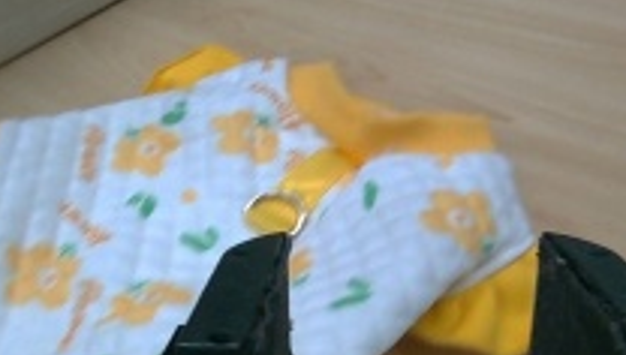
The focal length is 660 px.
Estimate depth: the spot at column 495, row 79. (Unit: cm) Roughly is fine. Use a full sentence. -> The estimated depth of the spot at column 495, row 79 from the camera is 34 cm.
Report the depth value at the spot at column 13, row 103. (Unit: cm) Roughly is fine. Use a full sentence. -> From where the picture was taken, the spot at column 13, row 103 is about 36 cm away.
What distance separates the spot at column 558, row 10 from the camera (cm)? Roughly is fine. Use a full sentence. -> The distance between the lens and the spot at column 558, row 10 is 39 cm.
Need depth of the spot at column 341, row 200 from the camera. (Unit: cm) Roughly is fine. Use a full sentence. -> The spot at column 341, row 200 is at a depth of 24 cm.
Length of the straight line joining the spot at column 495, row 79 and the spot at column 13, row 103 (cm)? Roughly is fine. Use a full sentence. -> The real-world distance between the spot at column 495, row 79 and the spot at column 13, row 103 is approximately 25 cm.
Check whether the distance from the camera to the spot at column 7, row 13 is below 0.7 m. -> yes
